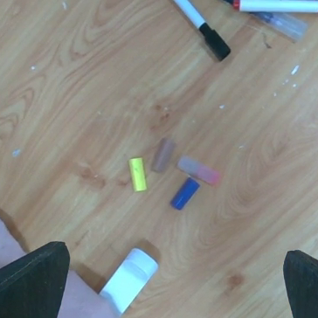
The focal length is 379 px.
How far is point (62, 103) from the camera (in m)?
0.36
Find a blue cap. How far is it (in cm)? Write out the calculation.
Pixel: (184, 193)
Opposite edges: (174, 208), (195, 180)
Apparent span = √((195 − 174)² + (208 − 180)²) = 35 px
True span ≈ 3.2 cm
Depth = focal length × true span ÷ apparent span = 379 × 3.2 ÷ 35 = 34.7 cm
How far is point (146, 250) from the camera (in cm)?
36.5
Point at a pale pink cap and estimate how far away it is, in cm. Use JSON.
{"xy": [200, 169], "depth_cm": 34.2}
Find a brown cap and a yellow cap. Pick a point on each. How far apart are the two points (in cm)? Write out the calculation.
Brown cap: at (162, 155), depth ≈ 34.3 cm
Yellow cap: at (136, 174), depth ≈ 34.9 cm
Gap in the image plane ≈ 3.0 cm
Depth gap = 34.9 − 34.3 = 0.6 cm
Straight-line distance = √(gap in the image plane² + depth gap²) = √(3.0² + 0.6²) = 3.1 cm
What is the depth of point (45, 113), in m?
0.36
